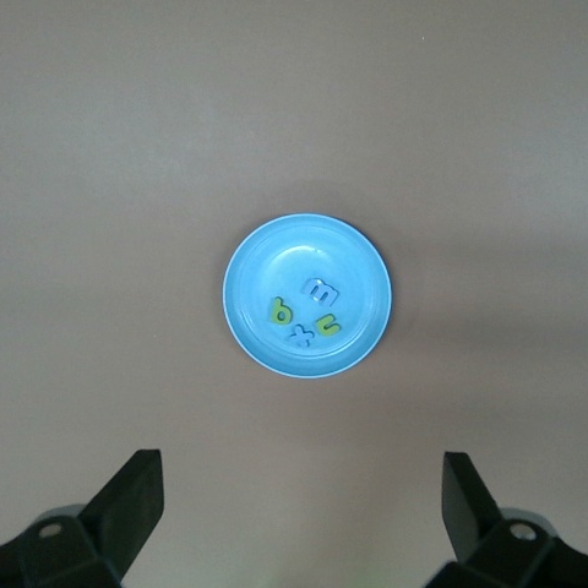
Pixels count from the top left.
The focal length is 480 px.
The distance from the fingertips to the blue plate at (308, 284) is forty-two centimetres.
